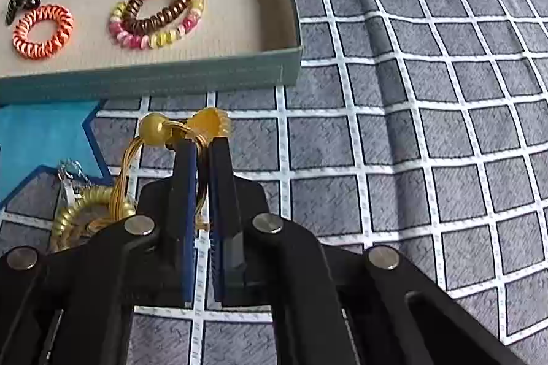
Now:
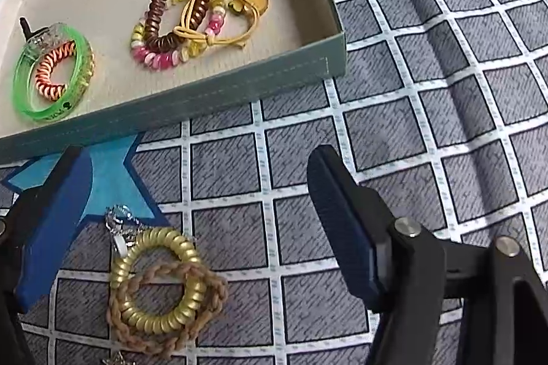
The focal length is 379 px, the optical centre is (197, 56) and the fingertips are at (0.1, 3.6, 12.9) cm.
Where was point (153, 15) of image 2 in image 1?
out of view
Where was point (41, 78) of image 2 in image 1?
[19, 34]
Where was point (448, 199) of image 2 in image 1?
[367, 209]
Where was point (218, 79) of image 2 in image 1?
[181, 65]
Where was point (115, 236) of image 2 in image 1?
[66, 187]
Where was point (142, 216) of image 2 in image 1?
[91, 174]
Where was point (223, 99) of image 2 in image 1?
[183, 84]
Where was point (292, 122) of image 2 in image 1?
[241, 116]
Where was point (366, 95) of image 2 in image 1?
[310, 106]
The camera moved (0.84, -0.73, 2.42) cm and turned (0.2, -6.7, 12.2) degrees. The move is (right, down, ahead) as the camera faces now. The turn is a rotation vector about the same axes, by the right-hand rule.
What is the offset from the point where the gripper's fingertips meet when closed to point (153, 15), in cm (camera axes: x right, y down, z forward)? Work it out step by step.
In image 1: out of view, so can't triangulate
Estimated depth ≈ 26.1 cm
Right of the camera = (x − centre x) × depth ÷ focal length = (153 − 197) × 26.1 ÷ 379 = -3.0 cm
Down from the camera = (y − centre y) × depth ÷ focal length = (15 − 56) × 26.1 ÷ 379 = -2.8 cm
From the fingertips = (right, down, depth) − fingertips = (-3.0, -2.8, 26.1) − (0.1, 3.6, 12.9) = (-3.1, -6.4, 13.2) cm
Between the fingers? no
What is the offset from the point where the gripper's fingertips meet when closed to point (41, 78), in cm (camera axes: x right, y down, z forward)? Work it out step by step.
In image 1: (19, 34)
Lens distortion: too large to triangulate
Estimated depth ≈ 27.3 cm
Right of the camera ≈ -12.0 cm
Down from the camera ≈ 1.6 cm
From the fingertips = (right, down, depth) − fingertips = (-12.0, 1.6, 27.3) − (0.1, 3.6, 12.9) = (-12.1, -2.0, 14.4) cm
Between the fingers? no
